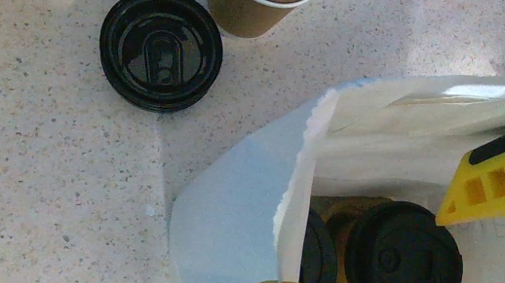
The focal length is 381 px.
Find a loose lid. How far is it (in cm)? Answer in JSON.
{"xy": [161, 48], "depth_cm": 30.1}
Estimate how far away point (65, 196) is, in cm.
28.9
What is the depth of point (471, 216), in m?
0.15
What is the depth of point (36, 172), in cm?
28.4
